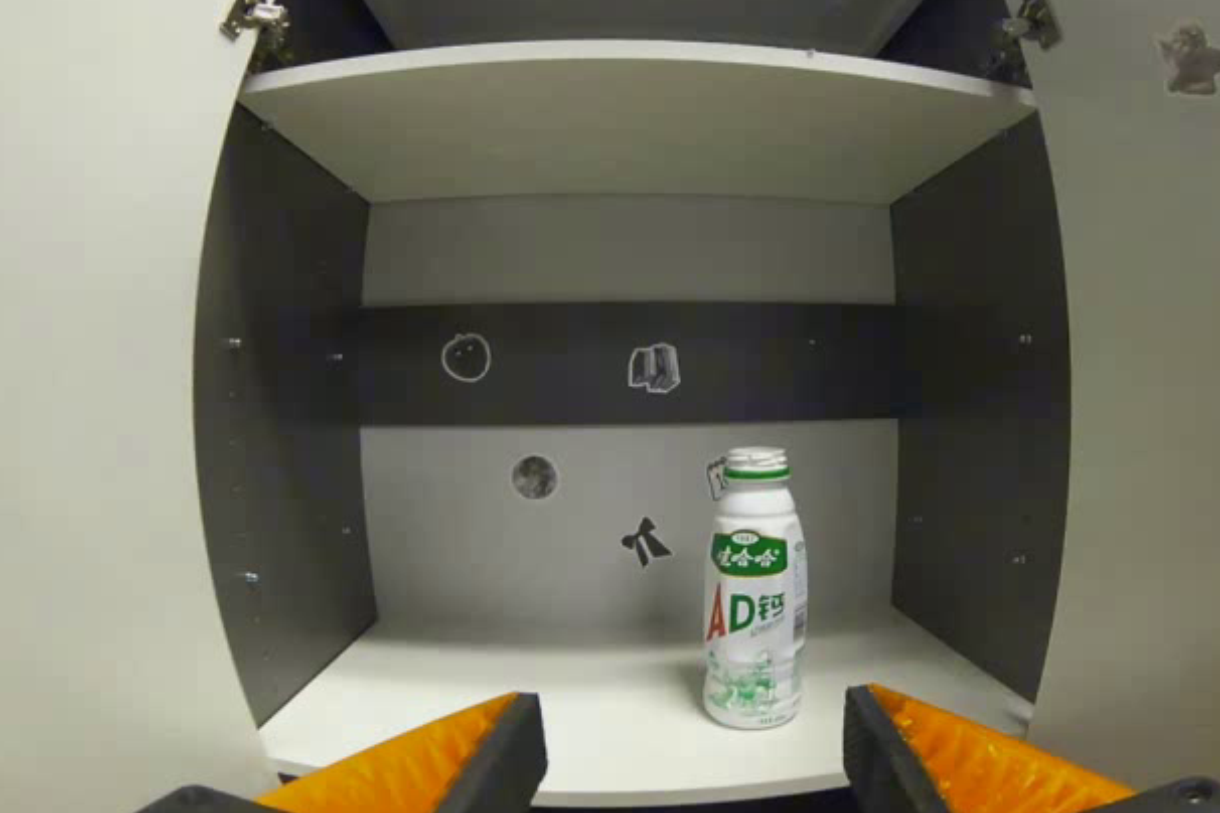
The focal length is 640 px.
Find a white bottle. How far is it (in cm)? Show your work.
Location: (753, 554)
Edges: (707, 586), (806, 588)
Size in pixels = sqrt((806 - 707)**2 + (588 - 586)**2) = 99 px
Real size ~ 6.0 cm
Depth = focal length * real size / size in pixels = 640 * 6.0 / 99 = 38.8 cm
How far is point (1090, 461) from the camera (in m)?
0.31
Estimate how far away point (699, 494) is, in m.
0.59
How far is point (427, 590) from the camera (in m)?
0.55
